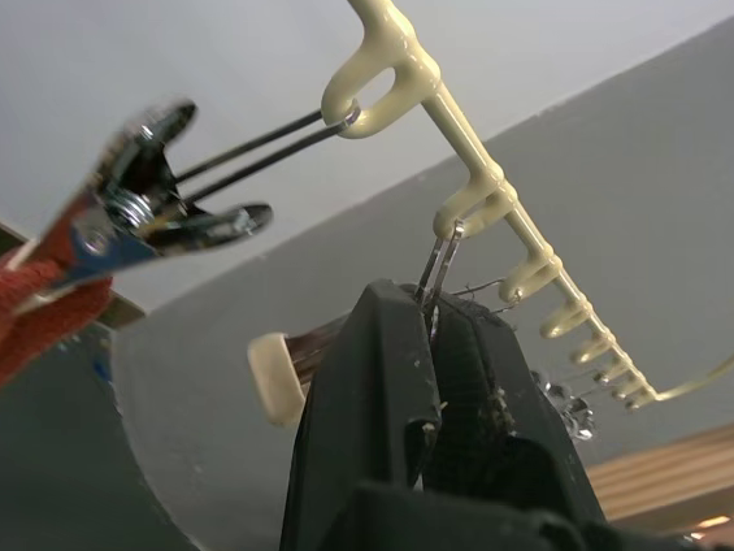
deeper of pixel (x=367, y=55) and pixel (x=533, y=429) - Pixel (x=367, y=55)
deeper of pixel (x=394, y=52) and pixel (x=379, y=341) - Pixel (x=394, y=52)
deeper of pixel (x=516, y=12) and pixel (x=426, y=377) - Pixel (x=516, y=12)
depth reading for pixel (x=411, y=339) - 7 centimetres
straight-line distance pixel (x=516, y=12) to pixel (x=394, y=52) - 71 centimetres
